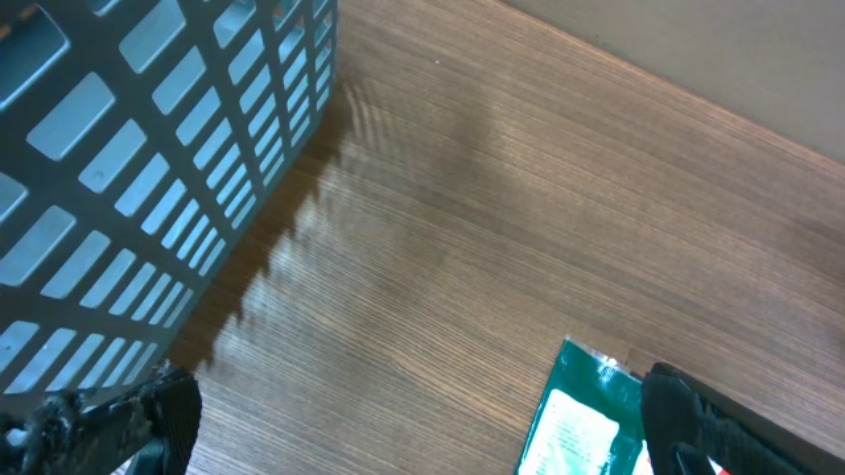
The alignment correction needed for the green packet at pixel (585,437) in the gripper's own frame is 11.4cm to the right and 18.7cm down.
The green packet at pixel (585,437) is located 25.9cm from the end effector's fingertips.
